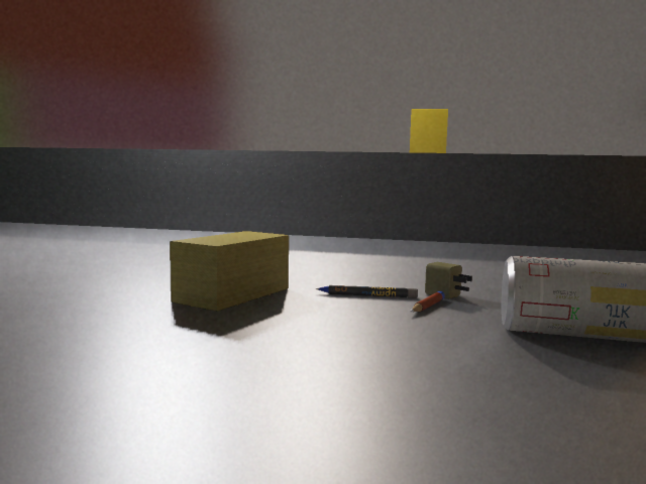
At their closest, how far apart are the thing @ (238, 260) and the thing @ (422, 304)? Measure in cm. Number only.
15.8
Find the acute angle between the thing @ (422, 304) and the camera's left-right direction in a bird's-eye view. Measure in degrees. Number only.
57
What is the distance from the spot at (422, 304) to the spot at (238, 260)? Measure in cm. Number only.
18.9
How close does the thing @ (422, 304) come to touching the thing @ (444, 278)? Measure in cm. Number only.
0.6
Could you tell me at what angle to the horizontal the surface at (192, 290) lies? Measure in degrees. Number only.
90
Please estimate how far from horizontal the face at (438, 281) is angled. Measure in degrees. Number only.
90
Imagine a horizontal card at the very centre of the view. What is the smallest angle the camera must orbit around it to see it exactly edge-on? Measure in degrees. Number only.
7
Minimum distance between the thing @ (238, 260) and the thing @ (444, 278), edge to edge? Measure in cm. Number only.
15.8
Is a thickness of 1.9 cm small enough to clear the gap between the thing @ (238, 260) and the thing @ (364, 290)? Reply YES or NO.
YES
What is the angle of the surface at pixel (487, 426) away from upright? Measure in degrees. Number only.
90
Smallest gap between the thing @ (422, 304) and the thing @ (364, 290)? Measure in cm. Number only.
1.7
